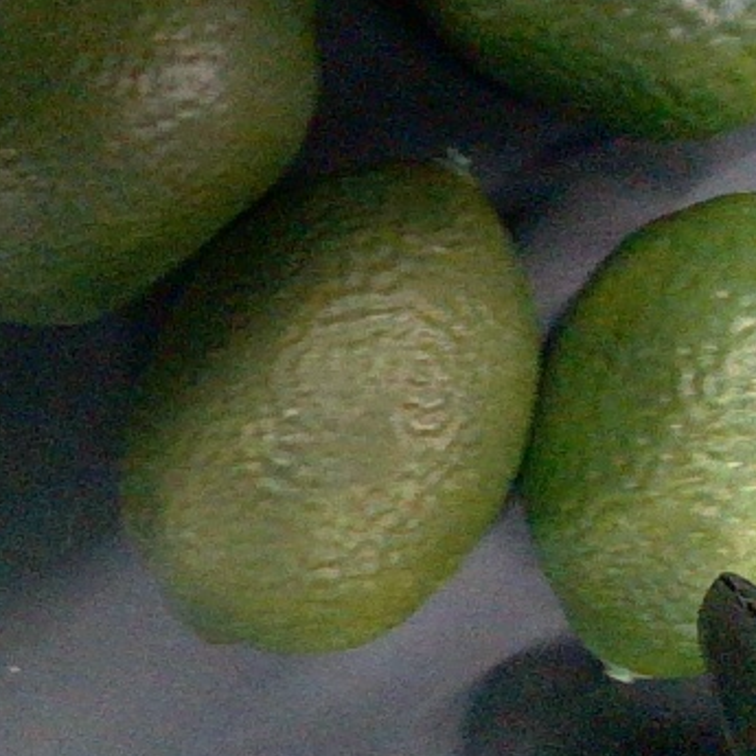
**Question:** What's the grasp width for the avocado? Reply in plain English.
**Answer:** About 65 millimetres.

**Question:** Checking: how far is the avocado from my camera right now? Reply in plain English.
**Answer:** I'd say 133 millimetres.

